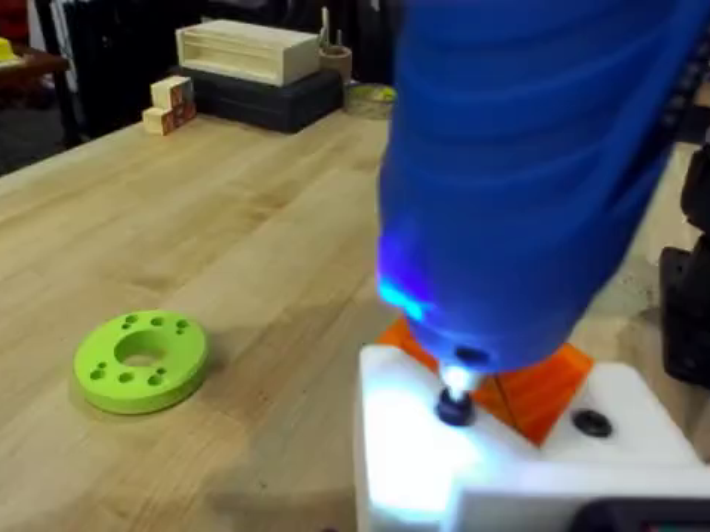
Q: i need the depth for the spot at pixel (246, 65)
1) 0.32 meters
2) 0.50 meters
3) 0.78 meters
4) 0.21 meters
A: 3
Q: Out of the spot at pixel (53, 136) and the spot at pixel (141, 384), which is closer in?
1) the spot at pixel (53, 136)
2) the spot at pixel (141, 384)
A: 2
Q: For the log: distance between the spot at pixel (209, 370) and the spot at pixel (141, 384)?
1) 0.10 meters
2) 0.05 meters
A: 2
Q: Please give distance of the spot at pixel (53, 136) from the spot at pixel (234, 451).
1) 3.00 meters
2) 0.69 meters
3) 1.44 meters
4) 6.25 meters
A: 1
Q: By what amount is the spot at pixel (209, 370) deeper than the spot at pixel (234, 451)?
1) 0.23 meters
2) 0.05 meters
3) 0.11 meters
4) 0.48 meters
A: 2
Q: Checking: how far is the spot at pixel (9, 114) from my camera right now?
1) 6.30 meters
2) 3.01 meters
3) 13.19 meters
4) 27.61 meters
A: 2
